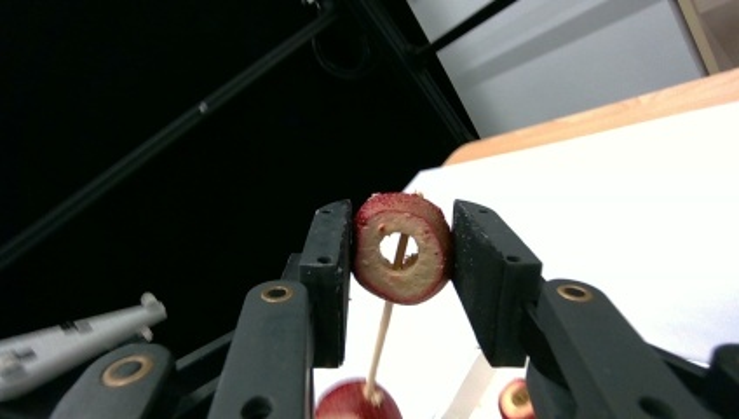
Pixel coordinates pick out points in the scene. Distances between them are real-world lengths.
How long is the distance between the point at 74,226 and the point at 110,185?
160mm

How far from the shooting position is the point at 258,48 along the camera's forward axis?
1.389m

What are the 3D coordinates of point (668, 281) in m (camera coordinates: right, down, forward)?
(0.171, 0.042, 0.214)

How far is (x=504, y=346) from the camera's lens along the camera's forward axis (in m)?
0.075

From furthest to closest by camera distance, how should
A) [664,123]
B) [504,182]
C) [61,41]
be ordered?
[61,41], [504,182], [664,123]

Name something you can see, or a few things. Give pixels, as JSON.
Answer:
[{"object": "fruit ring", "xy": [401, 245]}]

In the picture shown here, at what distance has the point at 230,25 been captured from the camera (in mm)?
1345

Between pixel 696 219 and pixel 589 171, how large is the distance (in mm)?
115

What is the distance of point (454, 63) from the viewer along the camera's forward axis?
176.6 cm

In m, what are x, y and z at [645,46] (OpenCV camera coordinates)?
(0.919, -0.540, 1.247)

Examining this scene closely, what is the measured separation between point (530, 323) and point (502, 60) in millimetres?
1746

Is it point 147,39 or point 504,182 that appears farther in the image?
point 147,39

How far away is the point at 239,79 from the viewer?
1.351 meters

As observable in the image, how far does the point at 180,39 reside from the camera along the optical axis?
127.2 centimetres

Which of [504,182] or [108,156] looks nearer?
[504,182]

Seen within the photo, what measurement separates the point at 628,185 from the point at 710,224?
75 mm

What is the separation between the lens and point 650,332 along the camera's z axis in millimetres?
199

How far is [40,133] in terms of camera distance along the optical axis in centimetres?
111.3
